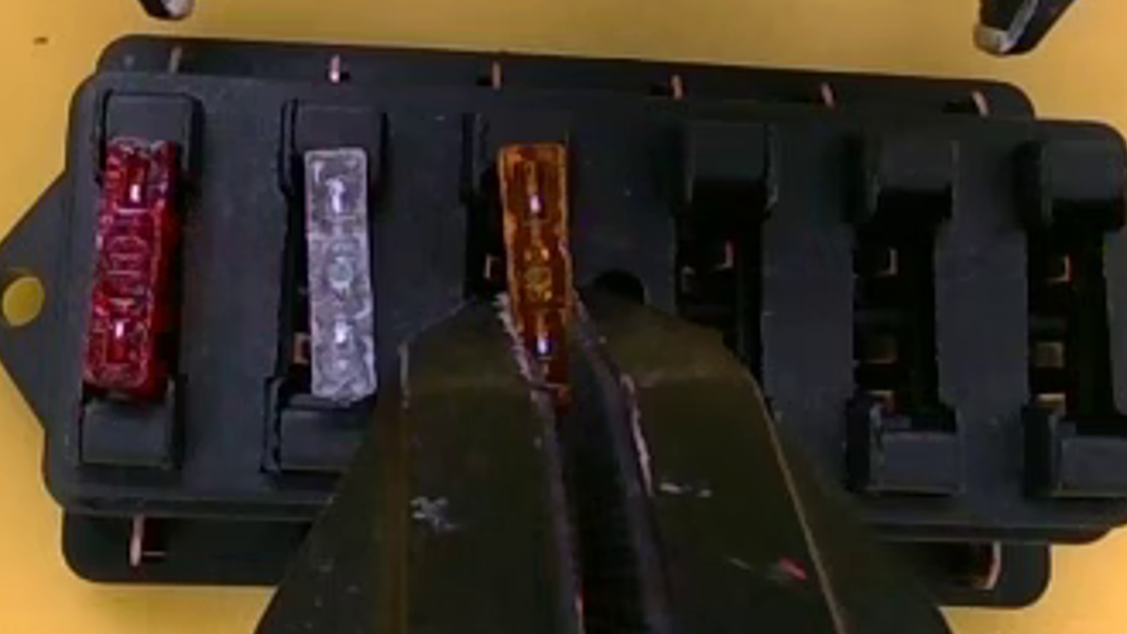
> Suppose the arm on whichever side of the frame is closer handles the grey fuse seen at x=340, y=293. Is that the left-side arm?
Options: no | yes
yes
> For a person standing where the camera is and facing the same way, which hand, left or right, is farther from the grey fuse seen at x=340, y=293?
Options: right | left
right
